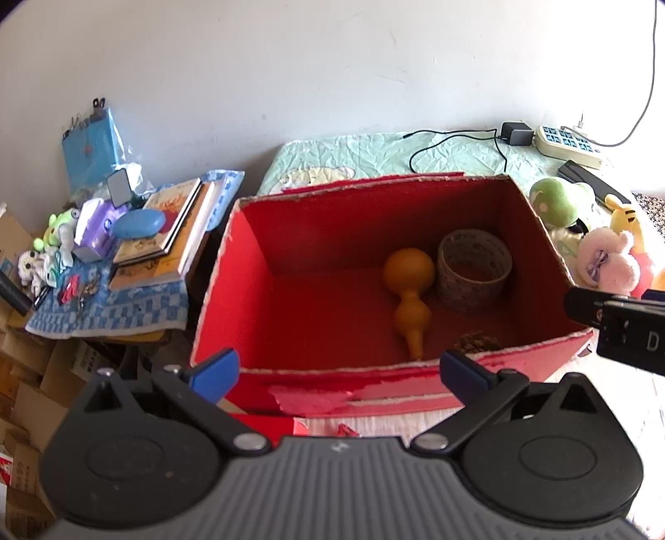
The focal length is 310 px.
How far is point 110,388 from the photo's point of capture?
0.071m

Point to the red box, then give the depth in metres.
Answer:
(249, 290), 0.318 metres

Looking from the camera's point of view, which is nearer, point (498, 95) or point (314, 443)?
point (314, 443)

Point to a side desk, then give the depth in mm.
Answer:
(104, 315), 419 mm

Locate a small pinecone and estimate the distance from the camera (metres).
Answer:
[477,342], 0.279 metres

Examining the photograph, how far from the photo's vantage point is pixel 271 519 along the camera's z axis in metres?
0.040

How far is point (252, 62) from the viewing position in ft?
1.561

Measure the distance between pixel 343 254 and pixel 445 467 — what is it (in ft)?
1.054

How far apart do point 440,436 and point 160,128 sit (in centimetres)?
76.4

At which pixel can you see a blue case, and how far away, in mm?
[139,223], 451 mm

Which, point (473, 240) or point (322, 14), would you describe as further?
point (322, 14)

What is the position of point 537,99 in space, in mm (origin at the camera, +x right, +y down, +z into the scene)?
(412, -394, 497)

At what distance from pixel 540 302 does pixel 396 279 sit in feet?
0.493

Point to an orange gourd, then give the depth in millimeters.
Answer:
(410,286), 325 millimeters

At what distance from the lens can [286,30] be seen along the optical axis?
42.8cm

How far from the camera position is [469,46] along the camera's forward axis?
17.27 inches

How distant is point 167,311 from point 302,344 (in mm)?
229

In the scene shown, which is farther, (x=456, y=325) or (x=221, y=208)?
(x=221, y=208)

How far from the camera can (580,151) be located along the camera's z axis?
0.459 metres

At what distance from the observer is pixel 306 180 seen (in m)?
0.529

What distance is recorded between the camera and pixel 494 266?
13.42 inches

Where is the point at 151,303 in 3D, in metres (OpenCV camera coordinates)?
(-0.301, 0.034, 0.417)
